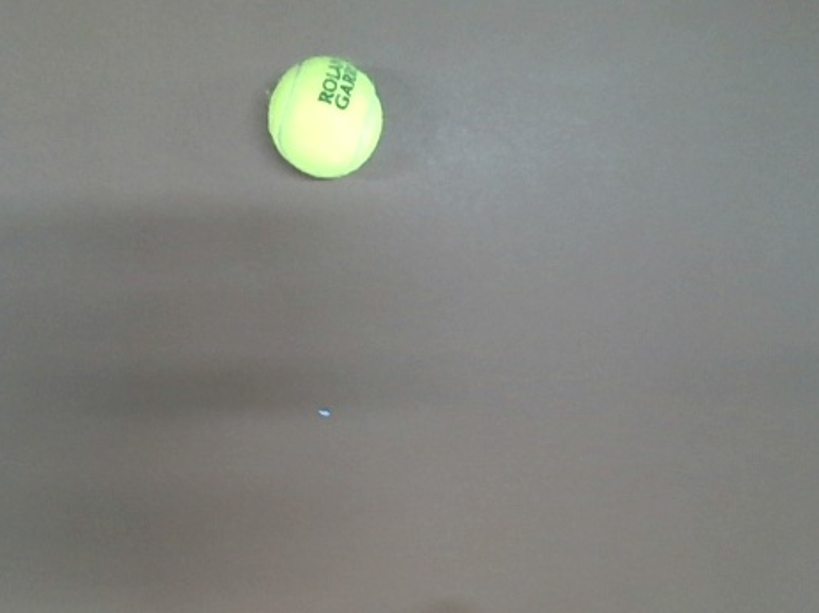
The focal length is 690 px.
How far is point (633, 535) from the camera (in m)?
0.54
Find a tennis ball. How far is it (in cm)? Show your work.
Location: (327, 117)
Edge pixels: (293, 165), (357, 69)
Size in the image = sqrt((357 - 293)^2 + (165 - 69)^2) = 115 px
Physical size ≈ 6.5 cm
Distance = focal length * physical size / size in the image = 690 * 6.5 / 115 = 39.0 cm
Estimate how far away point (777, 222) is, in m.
0.47
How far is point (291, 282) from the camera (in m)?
0.47
